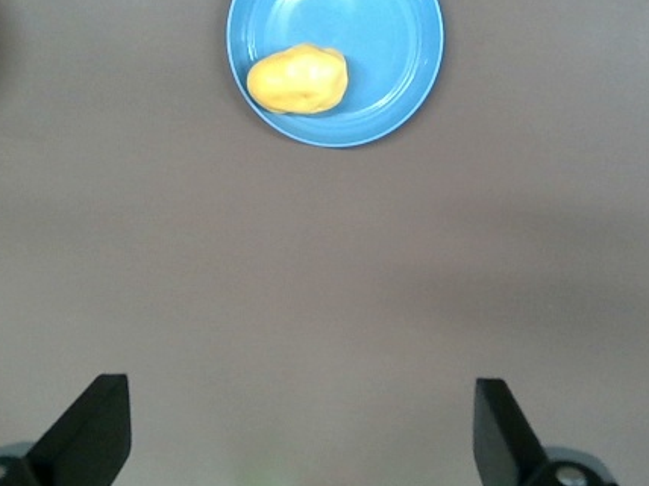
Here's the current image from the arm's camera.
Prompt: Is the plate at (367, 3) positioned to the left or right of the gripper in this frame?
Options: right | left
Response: right

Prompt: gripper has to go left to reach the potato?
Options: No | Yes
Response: Yes

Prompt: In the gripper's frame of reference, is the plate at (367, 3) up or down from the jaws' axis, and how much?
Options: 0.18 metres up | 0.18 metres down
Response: 0.18 metres up

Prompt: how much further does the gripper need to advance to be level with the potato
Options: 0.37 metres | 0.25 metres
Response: 0.37 metres

